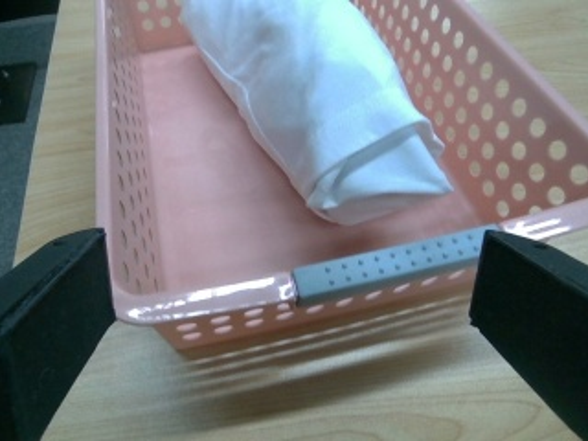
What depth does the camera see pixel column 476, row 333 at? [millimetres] About 215mm
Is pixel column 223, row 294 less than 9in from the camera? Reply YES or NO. YES
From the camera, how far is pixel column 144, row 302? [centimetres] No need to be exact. About 13cm
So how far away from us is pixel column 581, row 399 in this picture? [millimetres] About 72mm
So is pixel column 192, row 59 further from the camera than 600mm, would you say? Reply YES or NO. NO
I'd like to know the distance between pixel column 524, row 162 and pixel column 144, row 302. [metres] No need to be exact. About 0.20m
